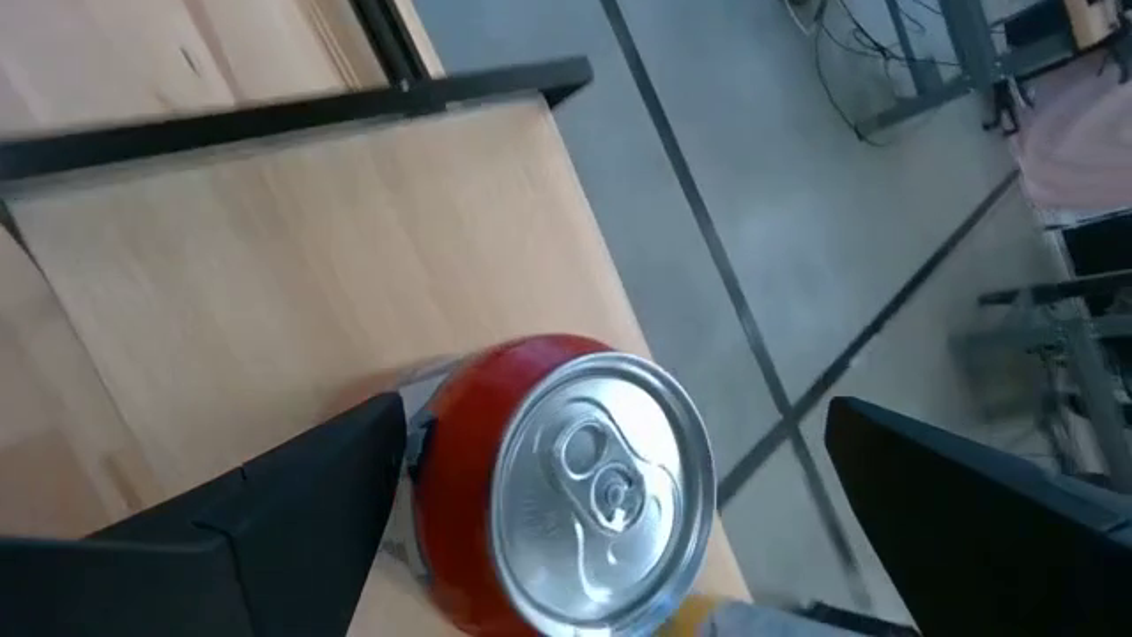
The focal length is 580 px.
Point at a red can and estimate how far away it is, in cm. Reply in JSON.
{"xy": [593, 487], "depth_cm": 10.3}
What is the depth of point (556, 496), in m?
0.10
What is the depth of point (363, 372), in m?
0.20
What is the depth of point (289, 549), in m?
0.07
